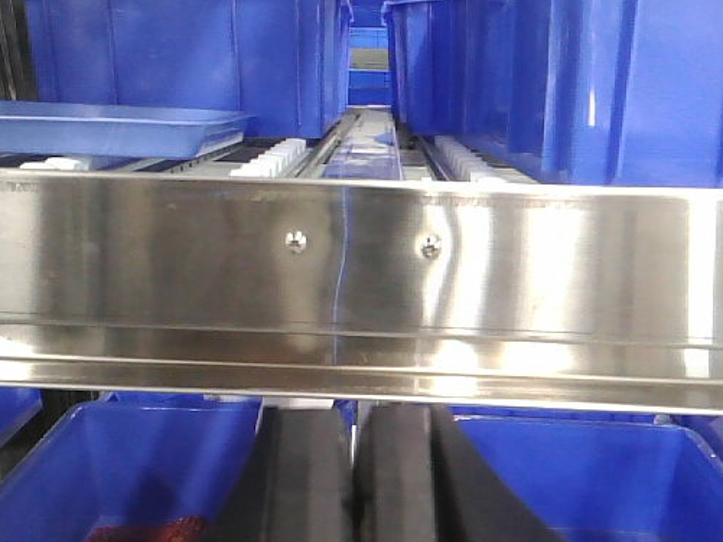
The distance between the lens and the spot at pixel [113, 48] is 763 millimeters.
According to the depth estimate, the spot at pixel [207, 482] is 928 millimeters from the camera.
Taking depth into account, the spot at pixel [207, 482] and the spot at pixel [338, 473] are 894 millimeters apart.
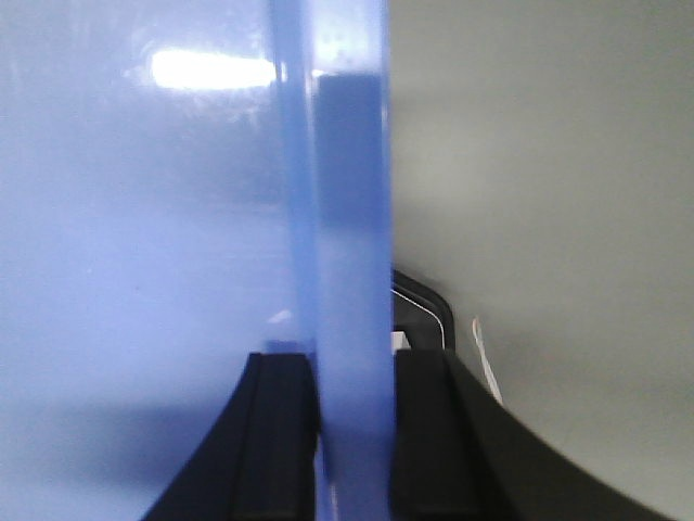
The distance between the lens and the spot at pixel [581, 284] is 973 millimeters.
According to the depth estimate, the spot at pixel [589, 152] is 921 millimeters from the camera.
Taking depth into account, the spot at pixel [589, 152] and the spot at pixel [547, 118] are 96 millimeters apart.
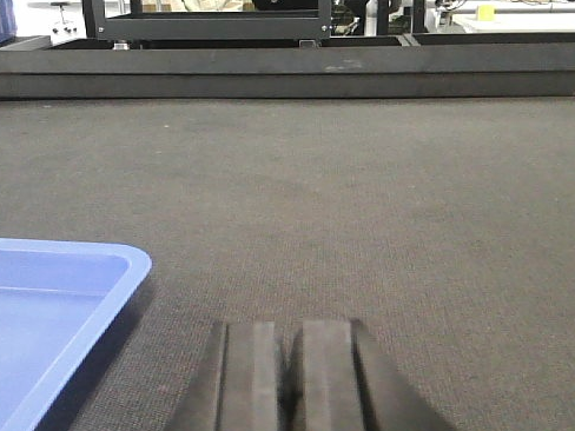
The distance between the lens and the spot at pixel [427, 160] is 676 millimeters.
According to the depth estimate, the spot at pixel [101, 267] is 411 millimeters from the camera.
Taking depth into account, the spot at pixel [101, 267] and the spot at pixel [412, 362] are 220 millimeters apart.
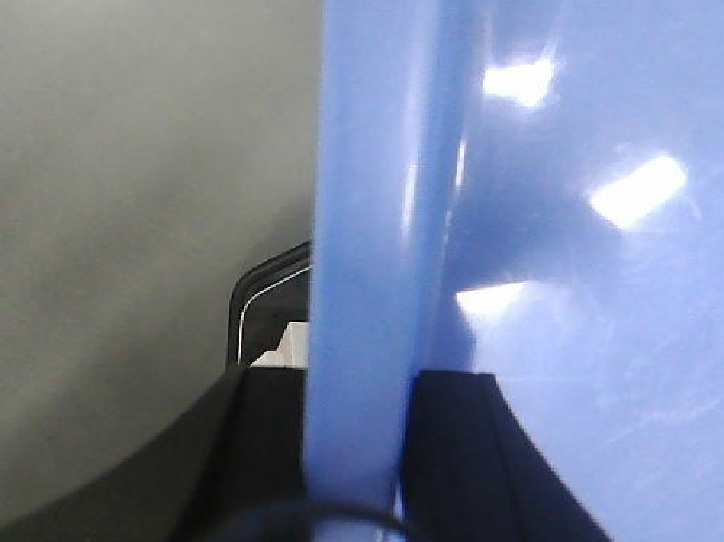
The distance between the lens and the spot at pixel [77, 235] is 969 millimeters.
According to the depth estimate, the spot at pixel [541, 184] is 133 millimeters from the camera.
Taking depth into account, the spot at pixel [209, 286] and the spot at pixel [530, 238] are 969 millimeters apart.
